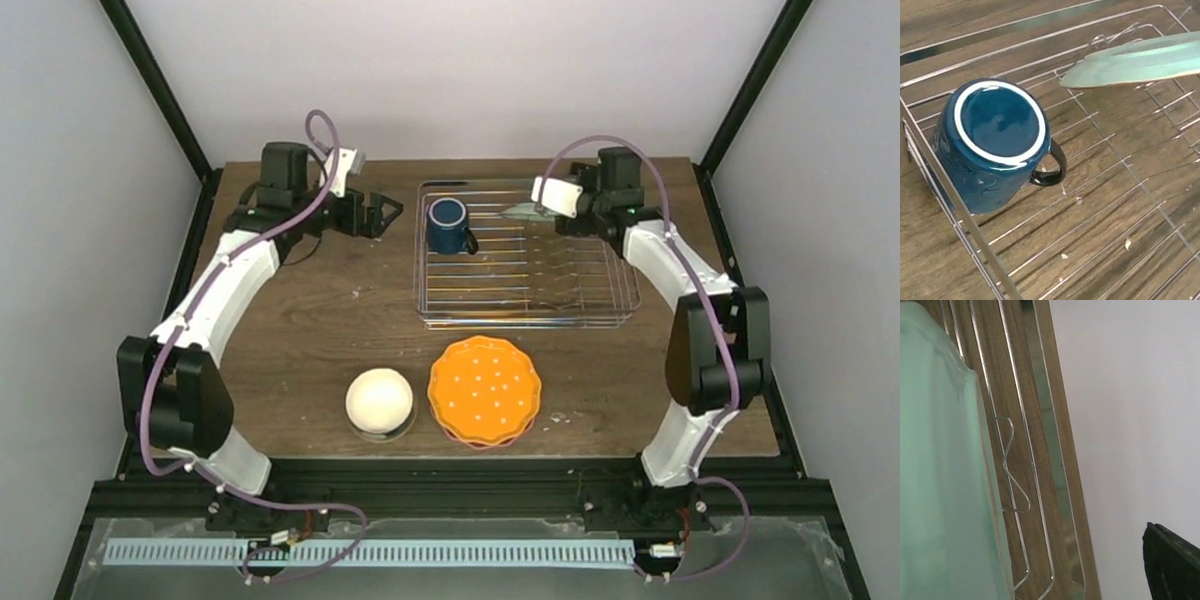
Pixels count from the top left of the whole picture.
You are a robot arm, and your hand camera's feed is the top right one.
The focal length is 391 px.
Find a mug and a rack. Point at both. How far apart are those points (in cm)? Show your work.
Mug: pixel (996, 141), depth: about 27.8 cm
Rack: pixel (1007, 282), depth: about 23.2 cm
Difference in the image plane: about 8.4 cm
Depth difference = 27.8 - 23.2 = 4.6 cm
Straight-line distance = sqrt(difference in the image plane^2 + depth difference^2) = sqrt(8.4^2 + 4.6^2) = 9.6 cm
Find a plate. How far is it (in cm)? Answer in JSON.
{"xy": [1161, 60], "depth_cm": 33.4}
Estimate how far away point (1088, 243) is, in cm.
38.8
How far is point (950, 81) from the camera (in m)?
0.432
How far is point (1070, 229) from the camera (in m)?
0.388
